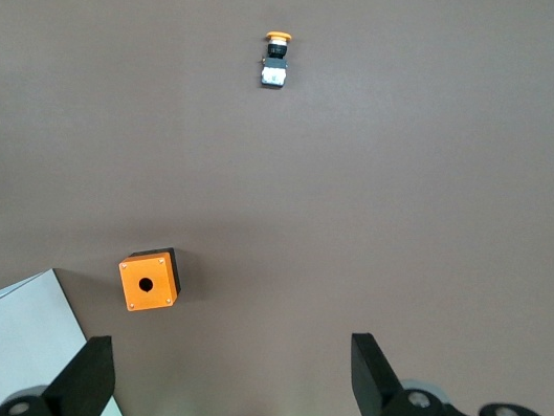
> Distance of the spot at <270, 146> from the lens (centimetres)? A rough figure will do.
The depth is 65 centimetres.
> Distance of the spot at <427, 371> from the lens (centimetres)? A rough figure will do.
The depth is 71 centimetres.
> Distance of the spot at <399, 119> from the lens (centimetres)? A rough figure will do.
The depth is 65 centimetres.
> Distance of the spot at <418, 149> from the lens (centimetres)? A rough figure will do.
The depth is 66 centimetres.
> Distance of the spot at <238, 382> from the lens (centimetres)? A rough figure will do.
The depth is 71 centimetres.
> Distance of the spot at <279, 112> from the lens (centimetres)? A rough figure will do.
The depth is 64 centimetres.
